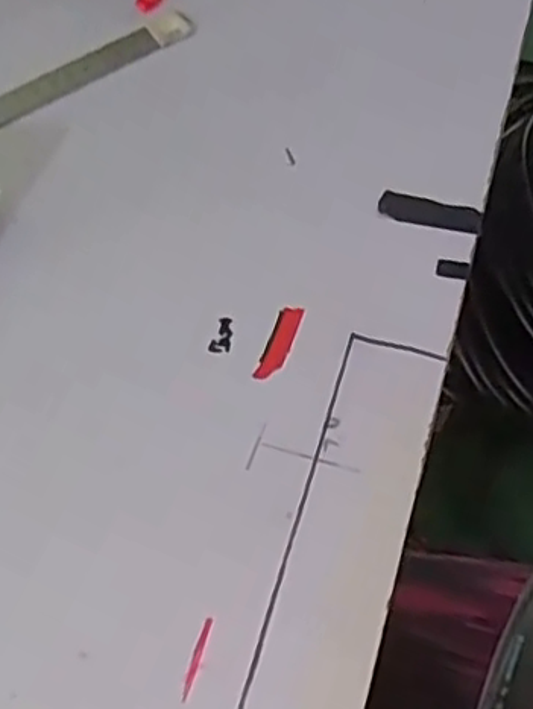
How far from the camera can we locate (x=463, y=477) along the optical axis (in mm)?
1065

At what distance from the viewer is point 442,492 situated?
3.501 ft

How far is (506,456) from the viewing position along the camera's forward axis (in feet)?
3.479

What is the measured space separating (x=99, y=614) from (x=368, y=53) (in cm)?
54.5

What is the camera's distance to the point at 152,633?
22.80 inches

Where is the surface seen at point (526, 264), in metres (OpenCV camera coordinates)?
(0.312, -0.108, 1.022)

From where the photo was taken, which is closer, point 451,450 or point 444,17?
point 444,17

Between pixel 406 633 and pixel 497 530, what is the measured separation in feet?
2.258

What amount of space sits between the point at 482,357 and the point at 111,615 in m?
0.624

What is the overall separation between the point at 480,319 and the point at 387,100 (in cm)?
33.0

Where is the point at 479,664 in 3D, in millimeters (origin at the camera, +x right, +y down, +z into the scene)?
(96, 139, 394)

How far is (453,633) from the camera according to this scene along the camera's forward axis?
404mm

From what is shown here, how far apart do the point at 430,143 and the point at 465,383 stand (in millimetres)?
328

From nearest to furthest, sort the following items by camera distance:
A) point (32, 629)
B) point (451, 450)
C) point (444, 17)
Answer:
1. point (32, 629)
2. point (444, 17)
3. point (451, 450)

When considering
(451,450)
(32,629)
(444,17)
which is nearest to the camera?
(32,629)

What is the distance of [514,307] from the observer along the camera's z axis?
1037 millimetres

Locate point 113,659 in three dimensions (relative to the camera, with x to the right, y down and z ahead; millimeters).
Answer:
(-95, 192, 572)

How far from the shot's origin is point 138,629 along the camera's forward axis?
57.9 cm

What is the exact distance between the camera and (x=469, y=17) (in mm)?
776

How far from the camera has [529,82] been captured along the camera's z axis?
50.31 inches

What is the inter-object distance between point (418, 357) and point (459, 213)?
8.0 centimetres

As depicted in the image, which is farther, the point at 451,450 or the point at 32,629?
the point at 451,450
